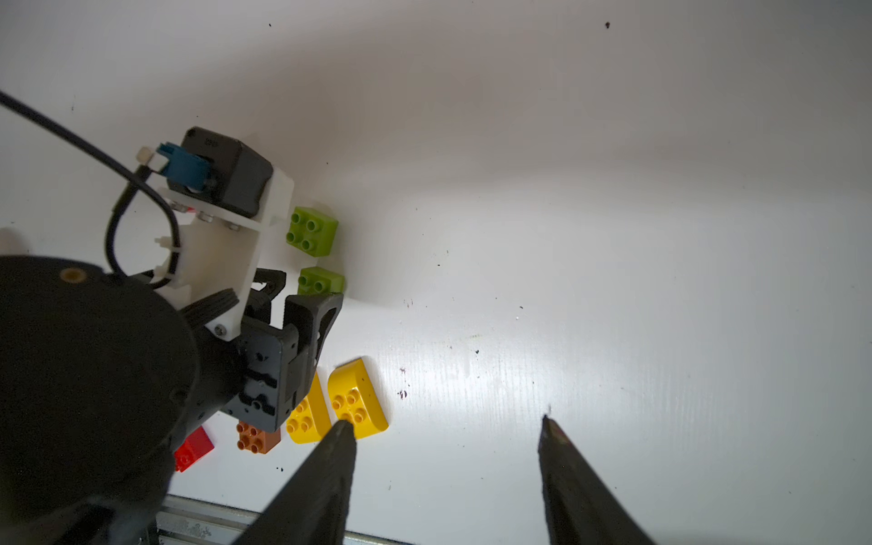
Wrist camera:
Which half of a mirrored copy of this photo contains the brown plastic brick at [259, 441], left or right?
right
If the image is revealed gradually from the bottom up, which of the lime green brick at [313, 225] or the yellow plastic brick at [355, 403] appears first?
the yellow plastic brick
